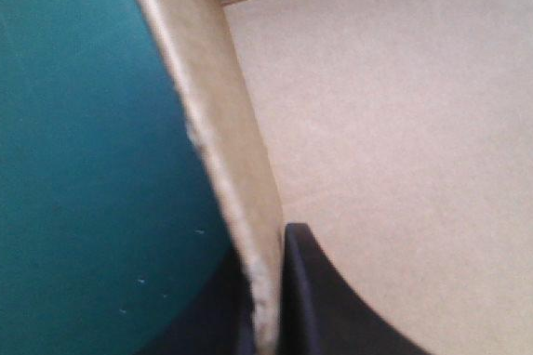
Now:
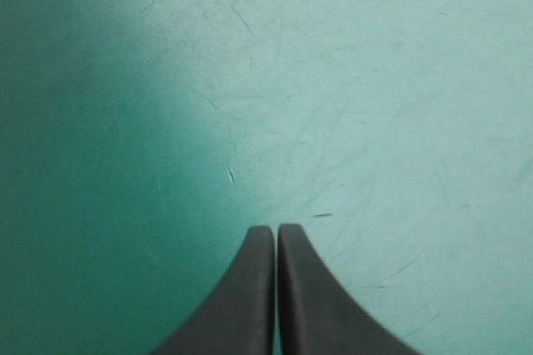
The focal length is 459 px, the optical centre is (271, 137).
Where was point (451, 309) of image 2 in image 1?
out of view
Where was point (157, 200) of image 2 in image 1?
out of view
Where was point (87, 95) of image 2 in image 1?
out of view
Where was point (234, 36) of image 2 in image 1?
out of view
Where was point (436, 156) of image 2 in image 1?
out of view
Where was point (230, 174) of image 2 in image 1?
out of view
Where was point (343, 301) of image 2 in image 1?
on the gripper
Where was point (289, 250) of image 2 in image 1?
on the gripper
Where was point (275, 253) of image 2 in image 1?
on the gripper
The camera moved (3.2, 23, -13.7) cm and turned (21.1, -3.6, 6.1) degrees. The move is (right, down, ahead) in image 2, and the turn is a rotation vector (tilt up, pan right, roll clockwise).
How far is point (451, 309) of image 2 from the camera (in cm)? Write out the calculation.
In image 1: out of view, so can't triangulate
Depth ≈ 20.1 cm
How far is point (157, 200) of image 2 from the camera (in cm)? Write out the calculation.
In image 1: out of view, so can't triangulate
Depth ≈ 23.0 cm
